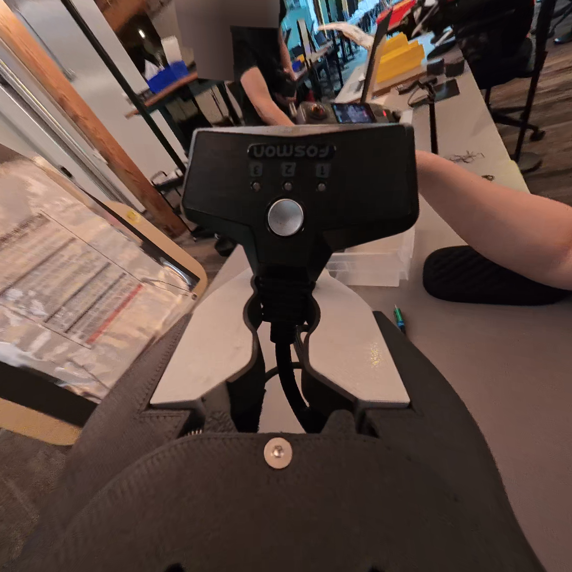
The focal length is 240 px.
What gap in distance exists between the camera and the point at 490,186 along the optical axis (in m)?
0.32

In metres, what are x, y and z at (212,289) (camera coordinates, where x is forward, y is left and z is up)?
(0.707, 0.216, -0.009)

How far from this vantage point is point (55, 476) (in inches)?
53.43

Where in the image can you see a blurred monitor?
[206, 39]

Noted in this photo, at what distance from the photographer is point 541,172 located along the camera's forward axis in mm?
1458

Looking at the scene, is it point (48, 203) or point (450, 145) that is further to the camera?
point (450, 145)

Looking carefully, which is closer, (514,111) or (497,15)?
(497,15)

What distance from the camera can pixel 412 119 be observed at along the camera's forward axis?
1062 mm

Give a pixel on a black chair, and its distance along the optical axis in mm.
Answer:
(507,55), 1438 mm

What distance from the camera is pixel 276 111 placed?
1017 millimetres

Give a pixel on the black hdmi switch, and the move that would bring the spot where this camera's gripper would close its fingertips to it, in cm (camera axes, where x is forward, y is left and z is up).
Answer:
[297,185], offset (-5.1, -0.5, 3.0)

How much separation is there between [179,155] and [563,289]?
563.3 centimetres

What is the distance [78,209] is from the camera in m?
0.38

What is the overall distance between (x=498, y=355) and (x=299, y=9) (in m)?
7.34

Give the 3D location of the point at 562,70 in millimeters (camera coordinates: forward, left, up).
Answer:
(2129, -2456, 1912)

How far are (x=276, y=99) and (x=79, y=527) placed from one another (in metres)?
1.43

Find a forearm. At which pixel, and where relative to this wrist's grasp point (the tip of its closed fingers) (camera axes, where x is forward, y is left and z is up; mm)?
(495,216), offset (177, -280, 83)

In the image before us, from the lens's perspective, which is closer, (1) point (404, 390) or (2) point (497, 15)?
(1) point (404, 390)

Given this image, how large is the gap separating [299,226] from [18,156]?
48.7cm

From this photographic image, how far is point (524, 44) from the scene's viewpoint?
1441 millimetres

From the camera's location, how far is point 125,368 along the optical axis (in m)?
0.37
